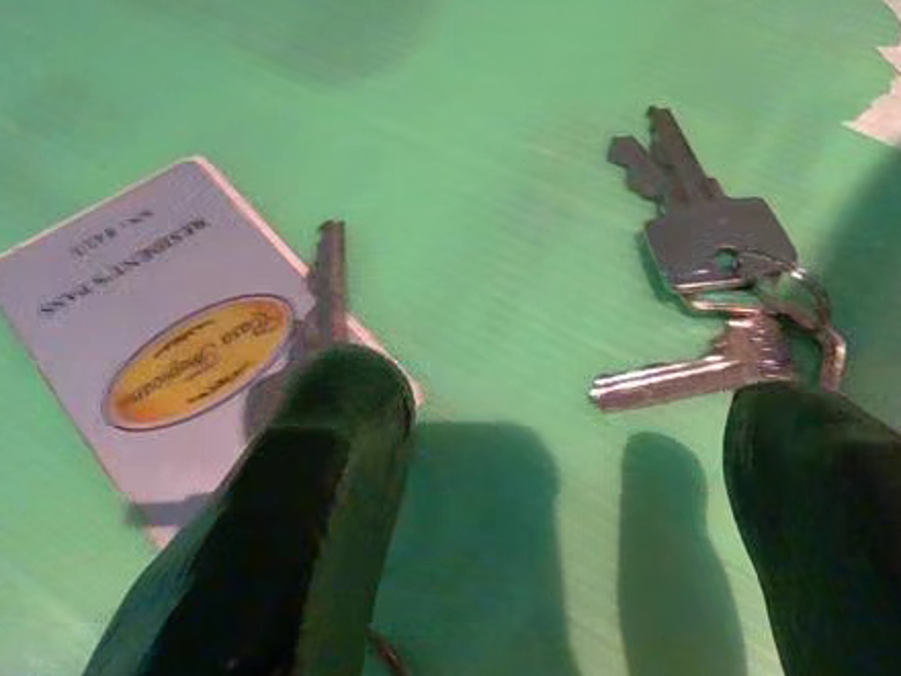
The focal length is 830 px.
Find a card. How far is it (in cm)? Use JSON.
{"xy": [156, 308], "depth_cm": 16.0}
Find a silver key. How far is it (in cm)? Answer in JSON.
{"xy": [711, 240], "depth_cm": 15.7}
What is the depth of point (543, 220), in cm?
16.7
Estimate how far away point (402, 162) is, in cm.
17.7
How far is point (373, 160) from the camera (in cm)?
17.8
